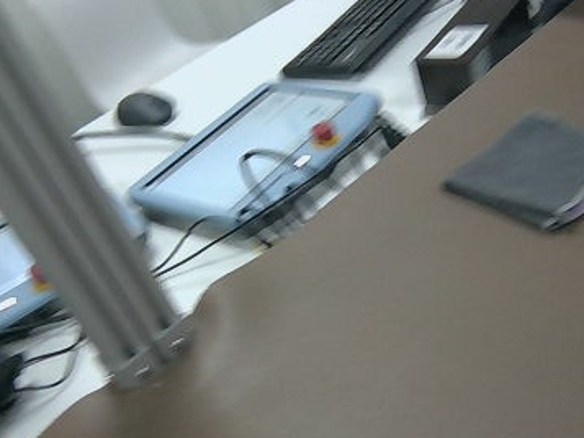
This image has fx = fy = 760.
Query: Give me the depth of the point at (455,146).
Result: 27.3 inches
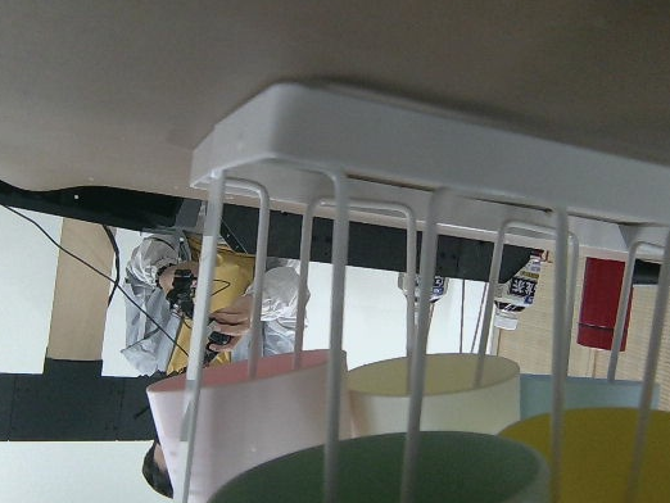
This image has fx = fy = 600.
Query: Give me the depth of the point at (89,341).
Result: 43.7 inches
